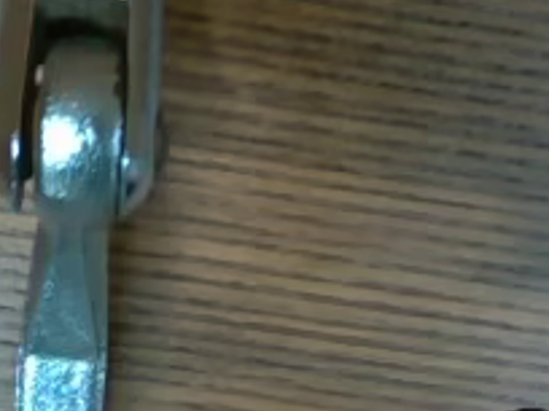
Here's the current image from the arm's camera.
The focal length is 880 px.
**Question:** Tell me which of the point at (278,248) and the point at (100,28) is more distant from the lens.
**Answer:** the point at (278,248)

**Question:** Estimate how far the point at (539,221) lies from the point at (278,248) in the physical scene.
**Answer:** 3.4 centimeters

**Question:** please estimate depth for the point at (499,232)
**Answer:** 12.2 centimeters

